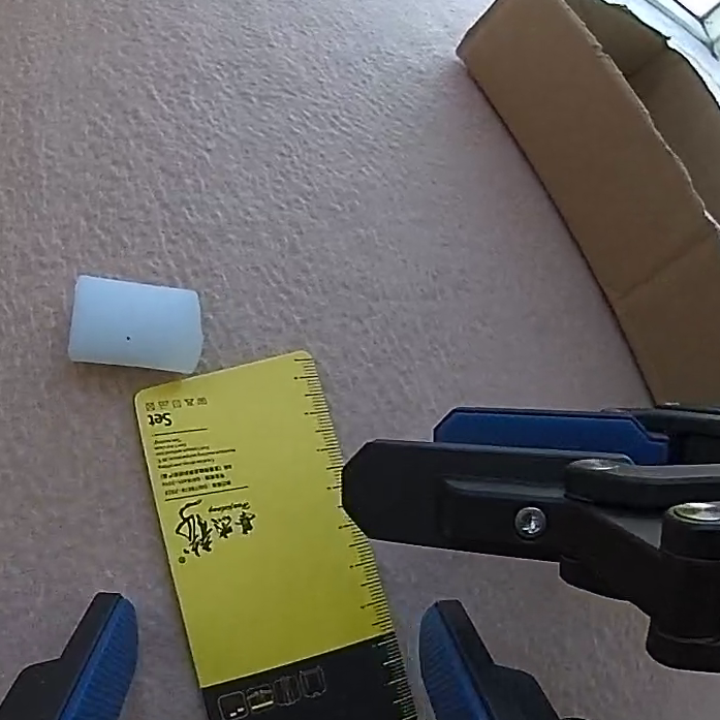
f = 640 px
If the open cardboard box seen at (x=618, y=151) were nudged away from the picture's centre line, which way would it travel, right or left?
right
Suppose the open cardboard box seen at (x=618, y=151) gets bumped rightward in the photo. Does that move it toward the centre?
no
